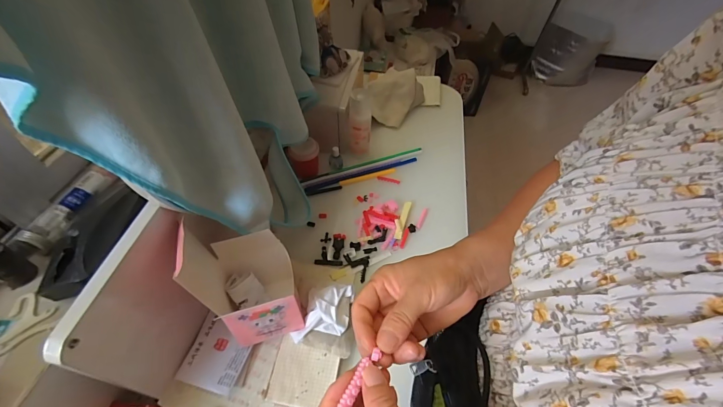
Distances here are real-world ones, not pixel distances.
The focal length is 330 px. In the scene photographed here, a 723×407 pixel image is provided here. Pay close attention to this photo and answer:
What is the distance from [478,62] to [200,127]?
2.014 m

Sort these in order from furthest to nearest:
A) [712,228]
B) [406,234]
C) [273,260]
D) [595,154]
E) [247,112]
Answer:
[406,234], [273,260], [247,112], [595,154], [712,228]

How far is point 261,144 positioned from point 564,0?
8.252 ft

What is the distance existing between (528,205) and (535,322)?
168 mm

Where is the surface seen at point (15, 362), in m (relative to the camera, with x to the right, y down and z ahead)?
(-0.330, 0.151, 0.314)

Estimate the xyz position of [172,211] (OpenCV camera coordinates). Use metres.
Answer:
(-0.218, 0.010, 0.379)

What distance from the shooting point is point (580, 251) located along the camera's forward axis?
0.206 meters

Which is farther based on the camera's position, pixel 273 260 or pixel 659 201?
pixel 273 260

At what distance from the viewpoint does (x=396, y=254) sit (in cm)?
58.2

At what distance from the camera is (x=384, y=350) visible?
247 mm

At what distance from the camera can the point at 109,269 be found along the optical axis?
1.052 ft

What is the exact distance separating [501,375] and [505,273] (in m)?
0.088

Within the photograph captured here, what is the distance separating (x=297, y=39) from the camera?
502 millimetres

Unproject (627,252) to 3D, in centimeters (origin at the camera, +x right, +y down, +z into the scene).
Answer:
(14.8, 2.7, 18.2)

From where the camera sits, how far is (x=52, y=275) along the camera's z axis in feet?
1.086

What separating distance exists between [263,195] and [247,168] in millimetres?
54

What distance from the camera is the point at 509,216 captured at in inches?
13.06

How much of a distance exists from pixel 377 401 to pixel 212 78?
0.982ft

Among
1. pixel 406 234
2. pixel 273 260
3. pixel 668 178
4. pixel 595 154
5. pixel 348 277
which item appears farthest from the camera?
pixel 406 234

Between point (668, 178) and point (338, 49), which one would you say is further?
point (338, 49)

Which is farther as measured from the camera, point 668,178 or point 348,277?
point 348,277

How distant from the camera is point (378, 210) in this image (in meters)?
0.625

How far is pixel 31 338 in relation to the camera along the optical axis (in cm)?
32.5
